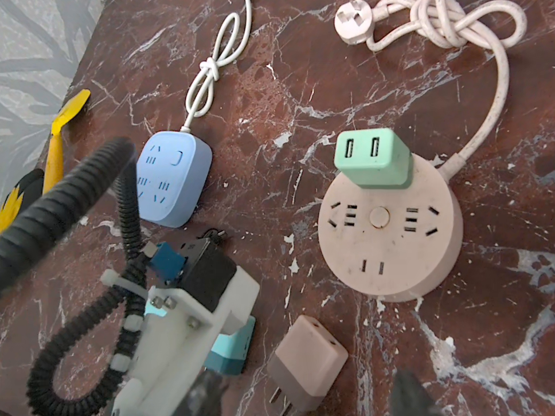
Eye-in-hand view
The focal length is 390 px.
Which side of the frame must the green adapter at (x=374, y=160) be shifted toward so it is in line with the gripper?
left

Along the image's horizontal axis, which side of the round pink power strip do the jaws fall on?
left

